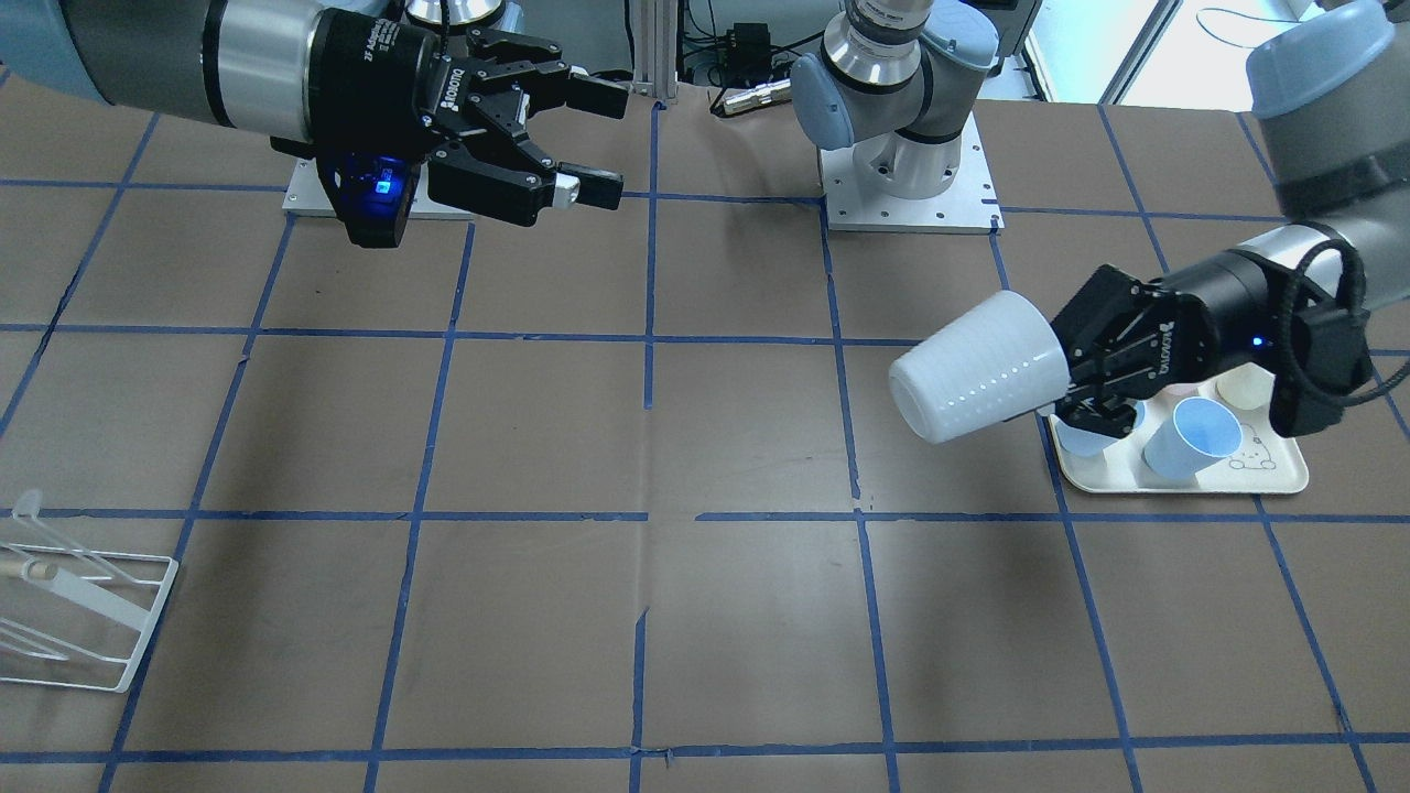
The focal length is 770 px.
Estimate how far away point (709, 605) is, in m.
0.803
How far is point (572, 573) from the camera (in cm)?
81.5
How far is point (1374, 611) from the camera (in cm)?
83.4
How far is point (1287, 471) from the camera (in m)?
0.910
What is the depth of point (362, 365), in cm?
93.2
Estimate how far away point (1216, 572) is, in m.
0.855
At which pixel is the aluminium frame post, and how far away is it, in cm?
(655, 74), 116.0 cm
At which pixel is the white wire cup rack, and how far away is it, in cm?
(71, 616), 76.9 cm
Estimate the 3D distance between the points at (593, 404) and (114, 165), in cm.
78.5
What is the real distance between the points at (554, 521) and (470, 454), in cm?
13.2
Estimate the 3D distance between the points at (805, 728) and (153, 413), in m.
0.808
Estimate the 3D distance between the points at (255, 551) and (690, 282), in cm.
59.1
